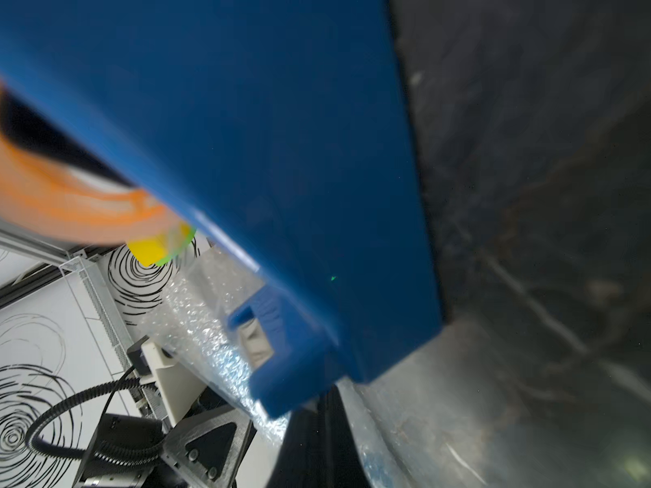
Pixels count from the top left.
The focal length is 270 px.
> Q: distance between the surface at (32, 259) and the surface at (121, 293)? No need to be exact.
About 0.22 m, straight-line.
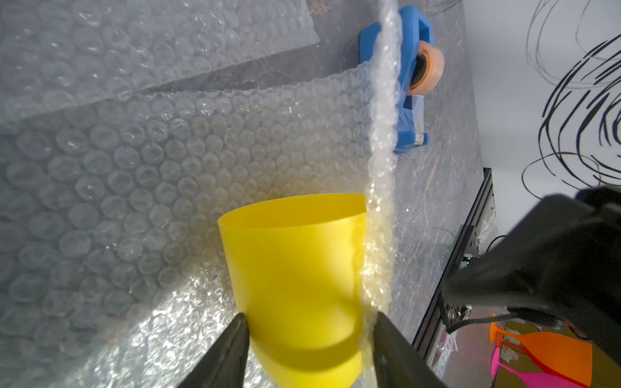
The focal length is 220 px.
> Q: distance between the surface at (541, 357) and the surface at (71, 319)? No need to be exact.
About 0.86 m, straight-line.
